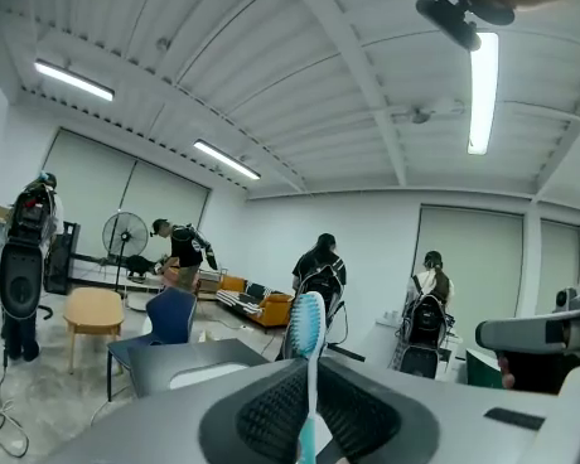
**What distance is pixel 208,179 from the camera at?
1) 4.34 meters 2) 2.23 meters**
1) 4.34 meters

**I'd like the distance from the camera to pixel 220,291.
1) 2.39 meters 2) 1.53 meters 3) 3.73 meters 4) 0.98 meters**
3) 3.73 meters

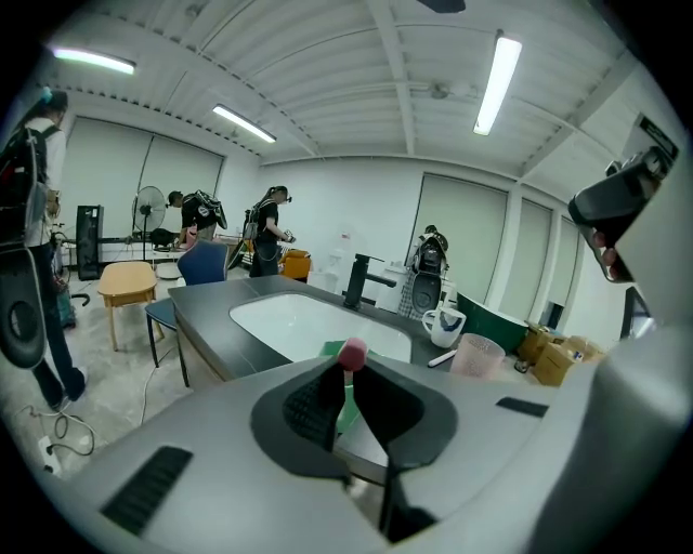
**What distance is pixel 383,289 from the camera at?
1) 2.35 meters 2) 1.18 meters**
1) 2.35 meters

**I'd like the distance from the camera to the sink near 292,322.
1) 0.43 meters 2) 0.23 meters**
1) 0.43 meters

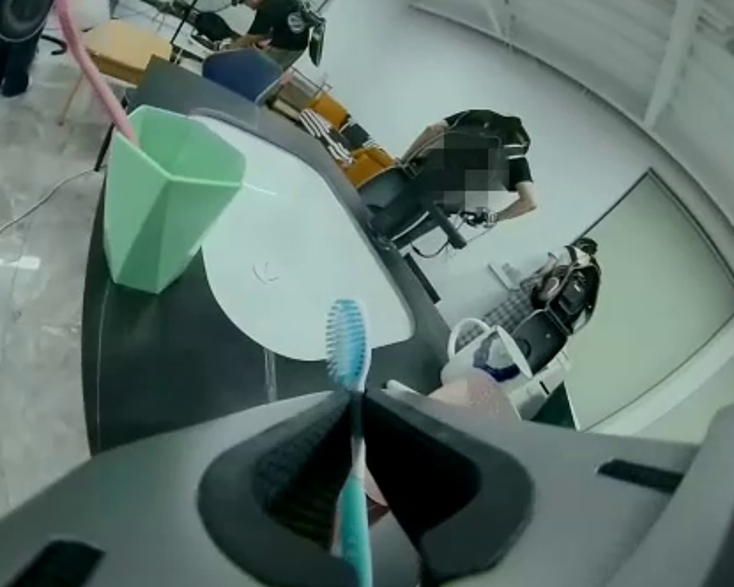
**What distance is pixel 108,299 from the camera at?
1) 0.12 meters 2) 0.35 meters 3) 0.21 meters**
1) 0.12 meters

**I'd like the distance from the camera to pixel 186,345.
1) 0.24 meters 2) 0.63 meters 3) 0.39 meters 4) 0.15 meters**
4) 0.15 meters

